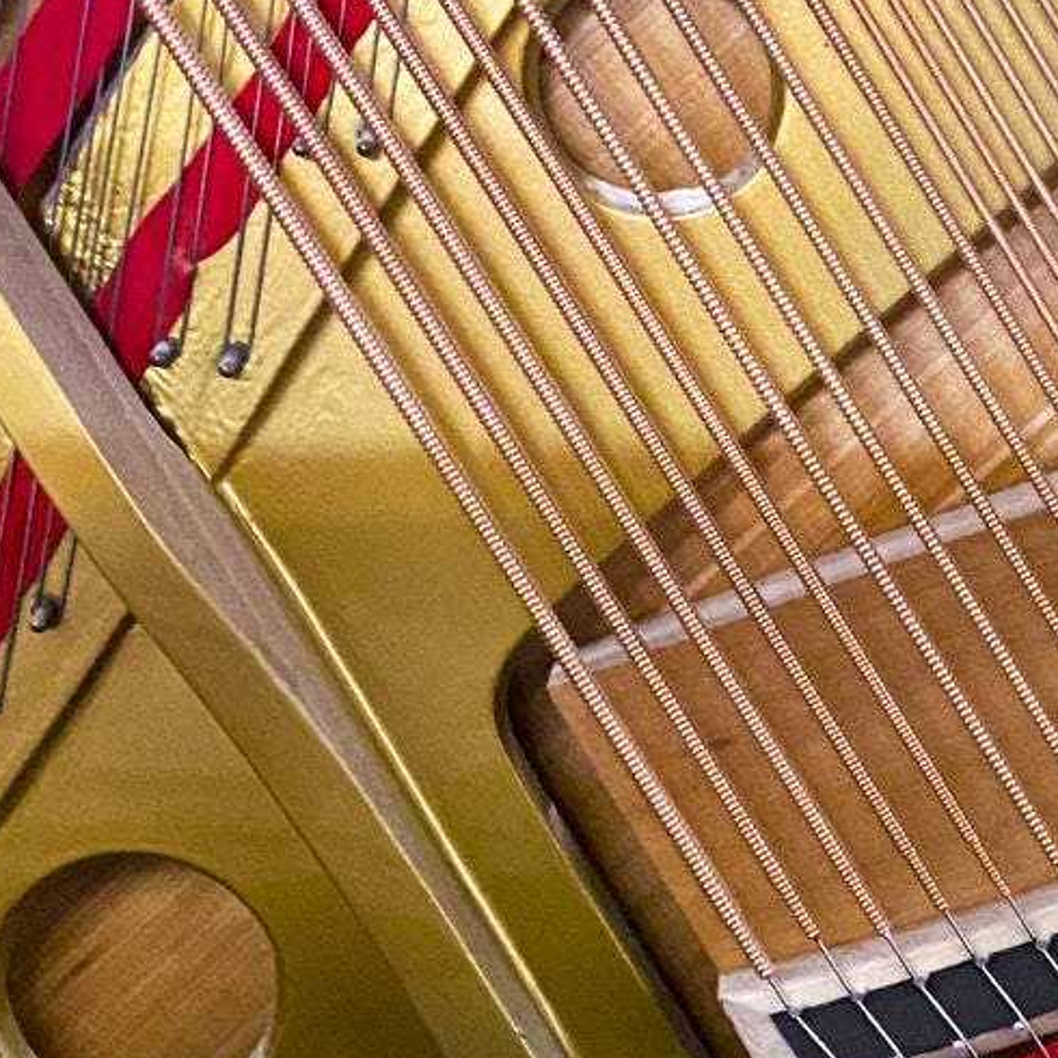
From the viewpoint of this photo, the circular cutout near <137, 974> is 45.5 in away.
